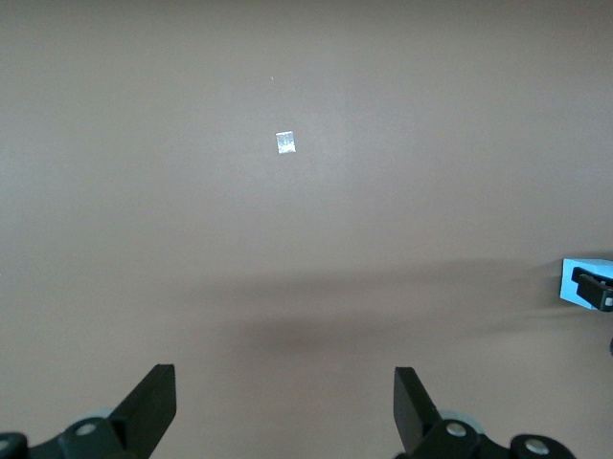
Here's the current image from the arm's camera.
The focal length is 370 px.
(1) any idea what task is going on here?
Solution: Can't tell for sure, the gripper is just open above a mostly bare surface.
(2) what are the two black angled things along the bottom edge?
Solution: the gripper's fingers
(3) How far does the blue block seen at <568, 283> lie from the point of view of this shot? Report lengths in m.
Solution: roughly 0.541 meters
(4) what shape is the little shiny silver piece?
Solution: roughly square
